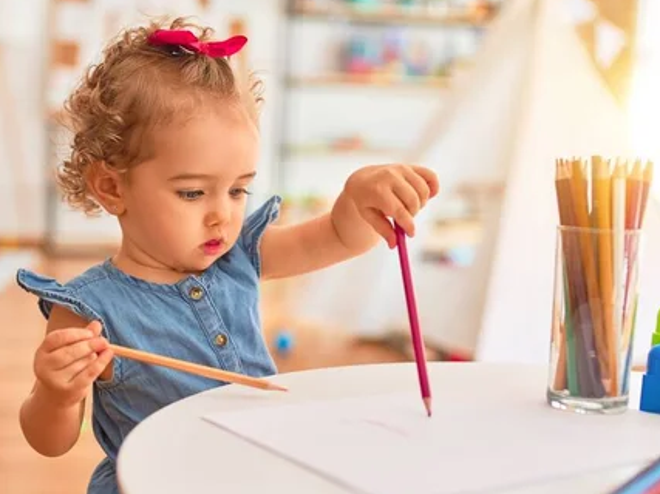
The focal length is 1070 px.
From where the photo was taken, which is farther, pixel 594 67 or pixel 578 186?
pixel 594 67

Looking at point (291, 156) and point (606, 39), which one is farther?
point (291, 156)

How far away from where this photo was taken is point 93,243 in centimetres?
535

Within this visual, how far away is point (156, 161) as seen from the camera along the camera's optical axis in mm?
895

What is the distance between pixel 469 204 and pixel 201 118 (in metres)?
2.14

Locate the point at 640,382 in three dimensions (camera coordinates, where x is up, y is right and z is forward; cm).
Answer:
(-11, 24, 83)

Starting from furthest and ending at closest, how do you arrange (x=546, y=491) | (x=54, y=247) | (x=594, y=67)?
1. (x=54, y=247)
2. (x=594, y=67)
3. (x=546, y=491)

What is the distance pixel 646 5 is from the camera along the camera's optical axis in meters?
3.87

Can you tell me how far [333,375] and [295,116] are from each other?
4.76 m

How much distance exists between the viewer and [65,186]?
3.34 feet

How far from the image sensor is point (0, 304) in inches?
147

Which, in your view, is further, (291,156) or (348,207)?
(291,156)

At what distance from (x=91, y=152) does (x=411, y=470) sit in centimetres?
49

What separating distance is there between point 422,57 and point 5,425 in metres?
3.68

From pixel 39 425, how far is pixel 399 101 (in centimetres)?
488

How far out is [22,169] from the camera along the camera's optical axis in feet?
17.5

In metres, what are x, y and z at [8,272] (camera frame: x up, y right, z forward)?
(-0.11, -1.33, 4.44)

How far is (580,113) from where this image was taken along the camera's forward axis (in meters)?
2.54

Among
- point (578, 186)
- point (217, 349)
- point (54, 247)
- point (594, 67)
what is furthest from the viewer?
point (54, 247)

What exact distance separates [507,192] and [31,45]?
348 cm

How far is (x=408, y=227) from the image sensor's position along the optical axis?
75 centimetres

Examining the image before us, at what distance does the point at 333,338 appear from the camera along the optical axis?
3.11 meters

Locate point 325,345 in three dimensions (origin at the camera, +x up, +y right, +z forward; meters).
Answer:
(-0.28, -0.01, 3.00)
